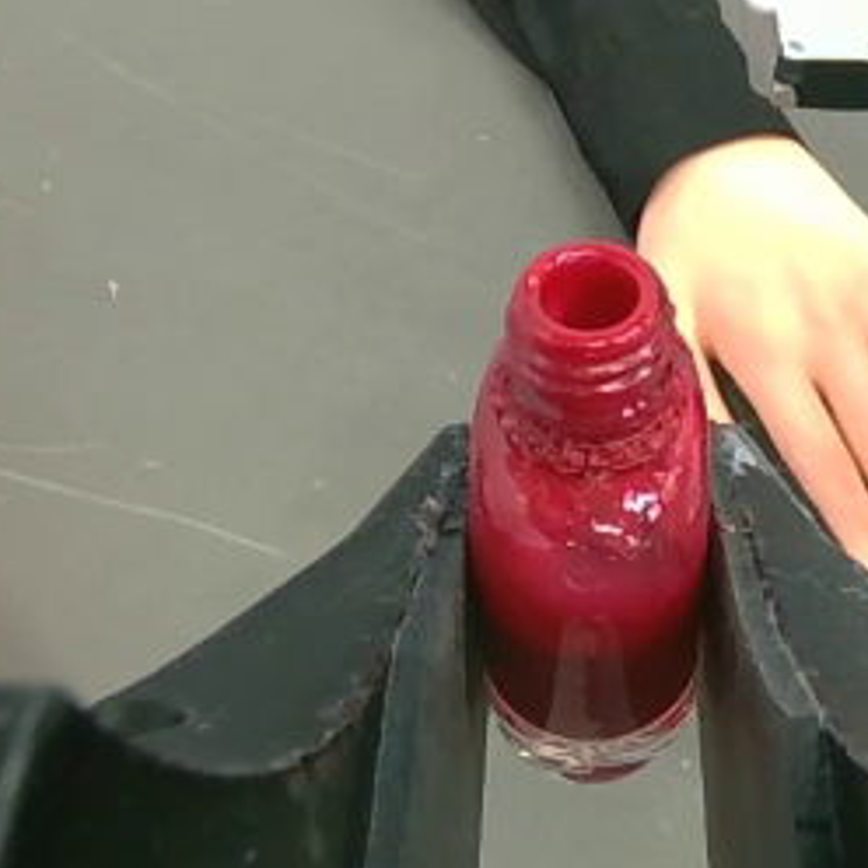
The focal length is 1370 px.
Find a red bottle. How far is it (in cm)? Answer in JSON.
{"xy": [593, 516], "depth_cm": 10.2}
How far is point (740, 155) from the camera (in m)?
0.443
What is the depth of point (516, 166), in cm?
49.6
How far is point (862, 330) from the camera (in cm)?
41.5
